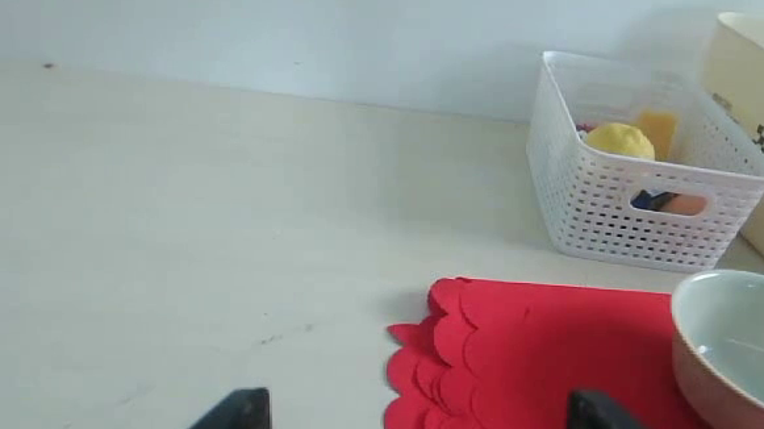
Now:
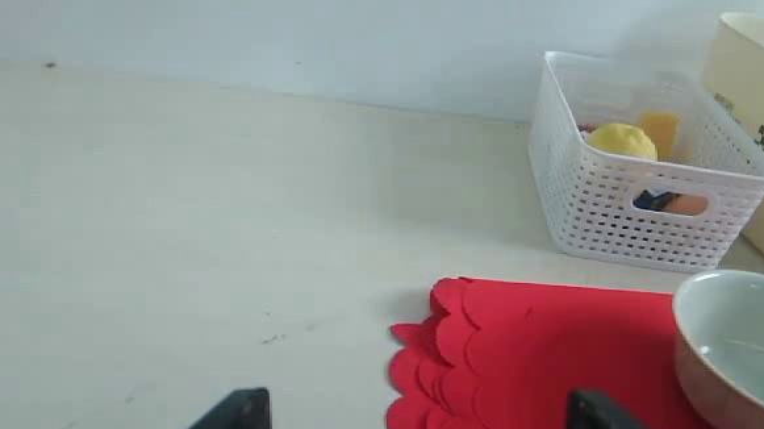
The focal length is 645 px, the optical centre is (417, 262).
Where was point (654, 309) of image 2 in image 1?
[652, 309]
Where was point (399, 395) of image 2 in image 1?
[396, 395]
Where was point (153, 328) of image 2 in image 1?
[151, 329]
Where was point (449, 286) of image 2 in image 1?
[447, 286]
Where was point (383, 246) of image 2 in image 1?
[381, 247]
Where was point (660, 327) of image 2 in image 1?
[658, 326]
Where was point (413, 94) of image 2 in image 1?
[412, 94]
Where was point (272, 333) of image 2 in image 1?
[270, 334]
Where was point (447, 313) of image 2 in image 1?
[445, 314]
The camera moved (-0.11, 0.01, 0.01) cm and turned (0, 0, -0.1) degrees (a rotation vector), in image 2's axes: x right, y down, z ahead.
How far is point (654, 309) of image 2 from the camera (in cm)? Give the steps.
Same point in image 1: (652, 309)
Lens distortion: small
Corrected for the turn = (652, 309) rotated by (0, 0, 0.1) degrees = (652, 309)
Parallax in x = 652 - 654 = -2 px, too small to triangulate
Depth ≈ 43.1 cm
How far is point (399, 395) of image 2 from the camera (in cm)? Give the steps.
Same point in image 1: (396, 395)
Lens distortion: small
Corrected for the turn = (396, 395) rotated by (0, 0, 0.1) degrees = (396, 395)
Parallax in x = 396 - 399 = -3 px, too small to triangulate
Depth ≈ 35.1 cm
